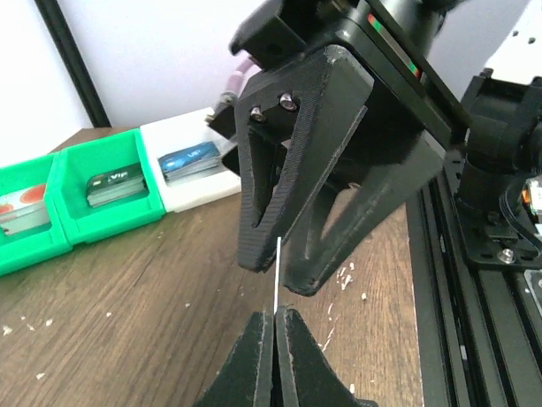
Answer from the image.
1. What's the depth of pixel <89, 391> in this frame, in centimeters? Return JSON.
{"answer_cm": 30.0}
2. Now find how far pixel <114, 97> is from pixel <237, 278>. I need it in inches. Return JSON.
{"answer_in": 25.2}
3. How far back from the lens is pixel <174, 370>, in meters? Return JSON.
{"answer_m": 0.305}
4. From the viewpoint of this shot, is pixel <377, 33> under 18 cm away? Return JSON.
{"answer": true}
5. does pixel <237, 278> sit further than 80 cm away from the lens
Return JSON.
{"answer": false}
